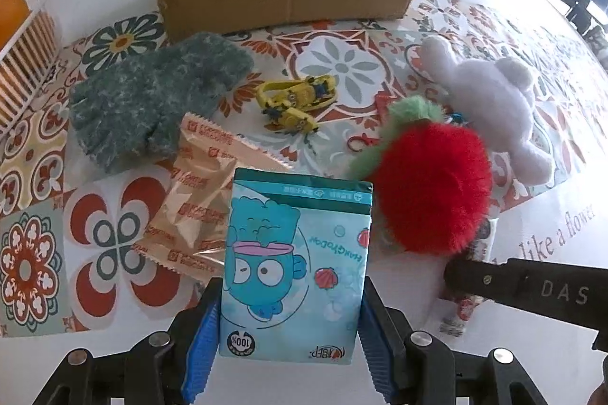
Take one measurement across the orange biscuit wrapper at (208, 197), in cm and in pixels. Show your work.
True size ≈ 7.9 cm
Opposite edges: (170, 268), (240, 138)
Apparent size = √((240 - 170)² + (268 - 138)²) = 148 px
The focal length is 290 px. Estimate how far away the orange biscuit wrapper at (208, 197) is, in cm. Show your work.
Depth = focal length × true size / apparent size = 290 × 7.9 / 148 = 15.5 cm
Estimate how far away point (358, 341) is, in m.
0.15
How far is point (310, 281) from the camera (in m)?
0.10
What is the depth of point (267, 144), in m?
0.19
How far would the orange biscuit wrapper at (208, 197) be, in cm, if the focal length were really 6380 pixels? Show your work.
Depth = focal length × true size / apparent size = 6380 × 7.9 / 148 = 340.6 cm
